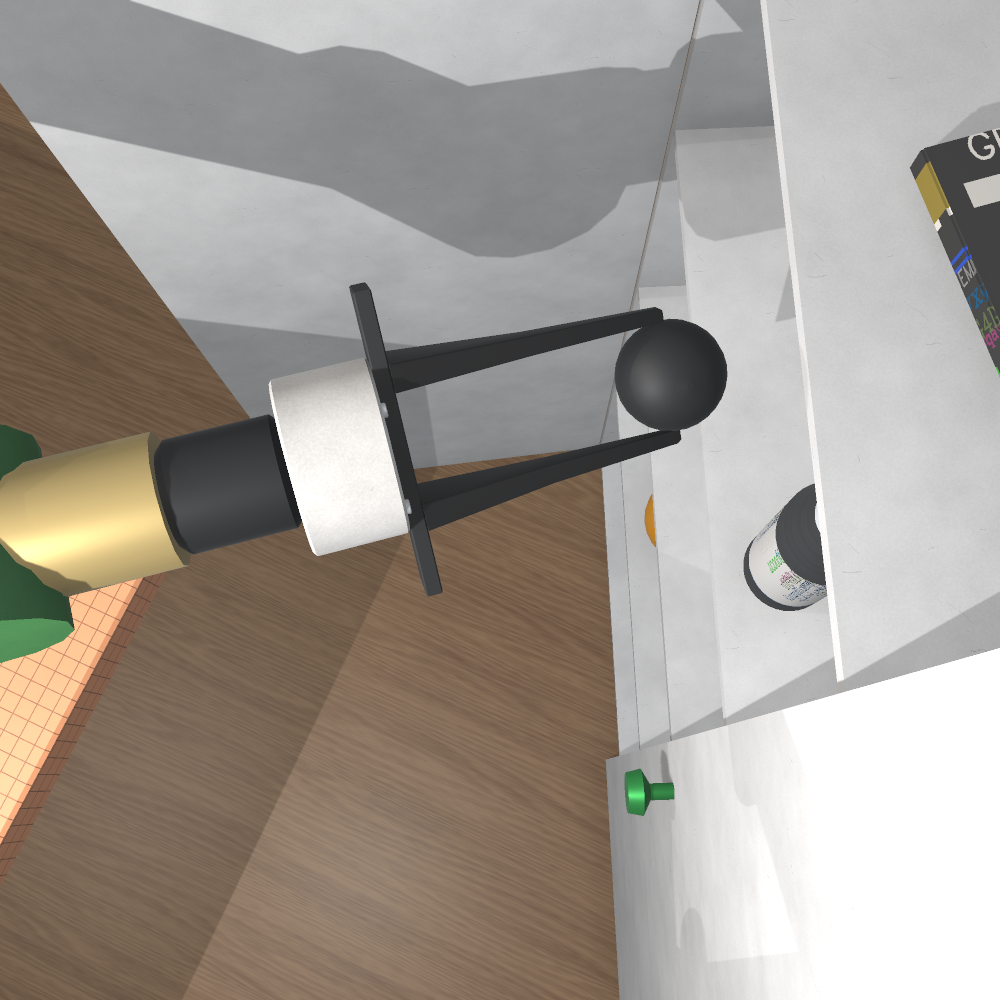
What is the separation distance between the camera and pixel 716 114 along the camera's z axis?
0.627 metres

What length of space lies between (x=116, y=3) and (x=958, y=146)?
0.369 m

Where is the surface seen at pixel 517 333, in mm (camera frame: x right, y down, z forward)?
(6, -58, 375)

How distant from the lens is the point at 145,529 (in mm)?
344

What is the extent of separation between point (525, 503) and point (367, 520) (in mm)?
888

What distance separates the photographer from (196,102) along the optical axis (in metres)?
0.570

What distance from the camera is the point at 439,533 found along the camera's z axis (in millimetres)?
1237

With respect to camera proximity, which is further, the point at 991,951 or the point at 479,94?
the point at 479,94

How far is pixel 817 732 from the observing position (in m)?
0.330

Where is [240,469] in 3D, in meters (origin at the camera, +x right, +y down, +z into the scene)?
(-0.084, -0.010, 0.350)

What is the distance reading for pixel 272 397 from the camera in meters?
0.351

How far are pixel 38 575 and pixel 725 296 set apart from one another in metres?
0.408

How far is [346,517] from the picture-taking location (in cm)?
35.5

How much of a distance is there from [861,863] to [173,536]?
0.756 ft

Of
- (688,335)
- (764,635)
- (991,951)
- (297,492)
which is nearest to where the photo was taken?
(991,951)

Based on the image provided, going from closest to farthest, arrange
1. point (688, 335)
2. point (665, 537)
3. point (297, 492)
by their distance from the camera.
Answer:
point (297, 492) < point (688, 335) < point (665, 537)

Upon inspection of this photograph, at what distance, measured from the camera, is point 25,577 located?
0.340m

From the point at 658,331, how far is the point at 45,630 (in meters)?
0.228

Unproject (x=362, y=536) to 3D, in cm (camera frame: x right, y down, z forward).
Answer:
(-4.6, 1.2, 36.5)

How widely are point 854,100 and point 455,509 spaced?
0.702ft

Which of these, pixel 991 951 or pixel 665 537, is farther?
pixel 665 537

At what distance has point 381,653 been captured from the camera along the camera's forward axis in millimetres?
1203
